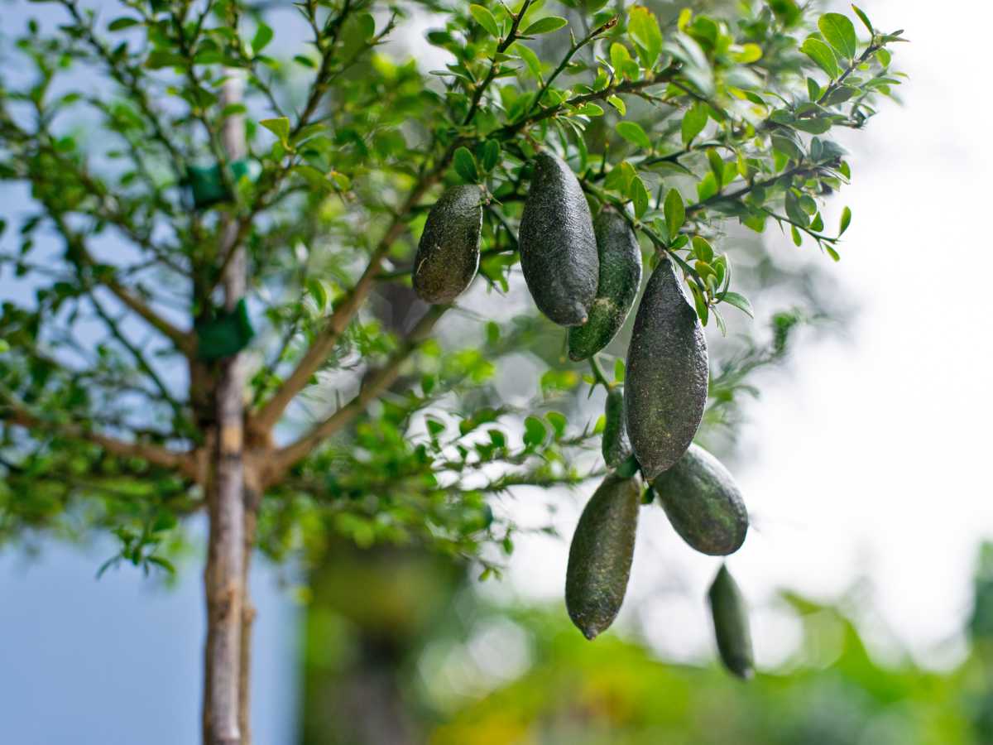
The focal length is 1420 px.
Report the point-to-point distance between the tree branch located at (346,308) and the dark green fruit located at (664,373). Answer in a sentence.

A string stretched from the tree branch located at (346,308) to the dark green fruit located at (664,373) would measure 8.5 in.

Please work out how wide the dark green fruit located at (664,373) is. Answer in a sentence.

The width of the dark green fruit located at (664,373) is 1.0 in.

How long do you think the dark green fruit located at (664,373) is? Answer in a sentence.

The physical length of the dark green fruit located at (664,373) comes to roughly 2.7 in.

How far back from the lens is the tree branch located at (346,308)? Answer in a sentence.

Along the camera's viewing axis, the tree branch located at (346,308) is 24.7 in out.

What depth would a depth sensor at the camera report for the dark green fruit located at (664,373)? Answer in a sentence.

The dark green fruit located at (664,373) lies at roughly 17.7 in from the camera.

